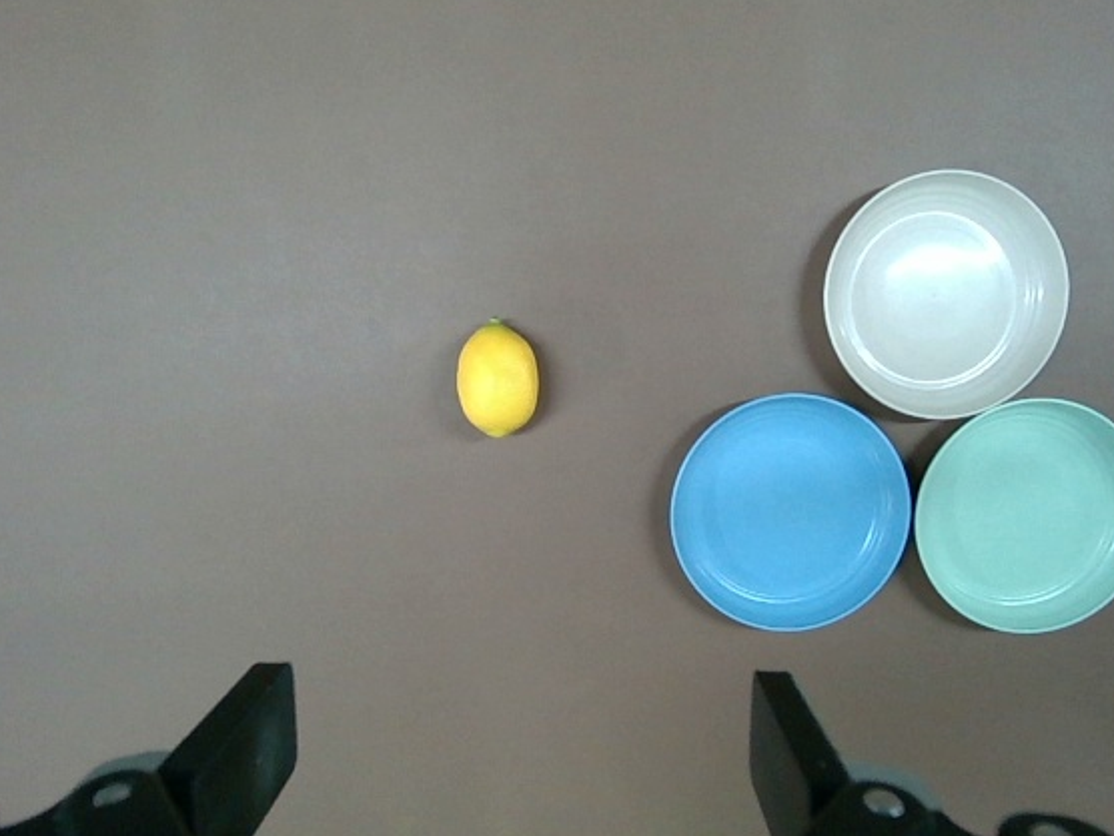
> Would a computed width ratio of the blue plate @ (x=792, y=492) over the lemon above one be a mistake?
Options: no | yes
no
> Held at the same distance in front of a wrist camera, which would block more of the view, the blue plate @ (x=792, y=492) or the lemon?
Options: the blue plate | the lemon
the blue plate
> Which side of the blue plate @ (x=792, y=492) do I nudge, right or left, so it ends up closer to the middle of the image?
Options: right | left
right
